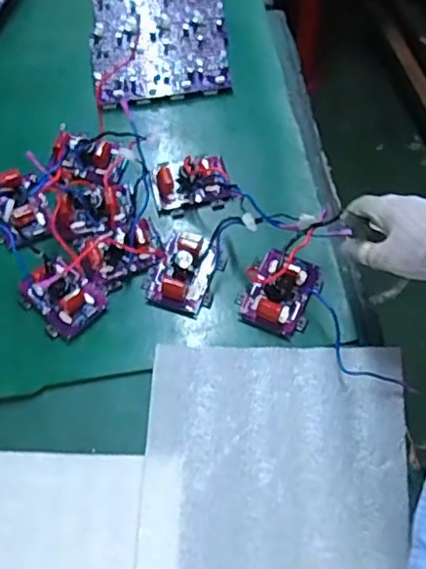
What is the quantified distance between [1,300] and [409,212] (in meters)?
0.470

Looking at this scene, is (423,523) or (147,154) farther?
(147,154)

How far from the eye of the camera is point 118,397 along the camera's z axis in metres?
0.663

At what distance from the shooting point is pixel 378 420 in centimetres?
65.3

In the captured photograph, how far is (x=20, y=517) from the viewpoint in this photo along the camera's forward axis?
0.601 m

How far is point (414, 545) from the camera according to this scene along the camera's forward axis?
0.518 metres

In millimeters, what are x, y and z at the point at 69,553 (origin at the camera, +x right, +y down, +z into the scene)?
(-140, 263, 587)

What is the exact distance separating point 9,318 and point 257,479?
0.339 m

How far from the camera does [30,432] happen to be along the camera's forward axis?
644 millimetres

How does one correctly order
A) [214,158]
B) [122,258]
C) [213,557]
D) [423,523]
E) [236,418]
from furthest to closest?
[214,158] > [122,258] > [236,418] > [213,557] > [423,523]

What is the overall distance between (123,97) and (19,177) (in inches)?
7.79

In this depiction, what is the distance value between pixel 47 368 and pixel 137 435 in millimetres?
130

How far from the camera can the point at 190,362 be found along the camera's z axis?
66.7cm

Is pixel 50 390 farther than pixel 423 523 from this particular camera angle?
Yes

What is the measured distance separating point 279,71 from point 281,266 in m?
0.337

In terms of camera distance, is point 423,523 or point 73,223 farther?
point 73,223

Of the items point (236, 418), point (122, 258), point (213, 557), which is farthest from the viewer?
point (122, 258)

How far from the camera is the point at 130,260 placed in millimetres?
718

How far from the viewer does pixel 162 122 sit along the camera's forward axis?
84.1 cm

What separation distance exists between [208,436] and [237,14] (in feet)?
2.078

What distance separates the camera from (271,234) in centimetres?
75.1

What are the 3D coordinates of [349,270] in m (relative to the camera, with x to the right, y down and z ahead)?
(0.164, -0.016, 0.739)

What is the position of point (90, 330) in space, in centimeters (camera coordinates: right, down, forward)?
(-14.2, 5.3, 69.5)
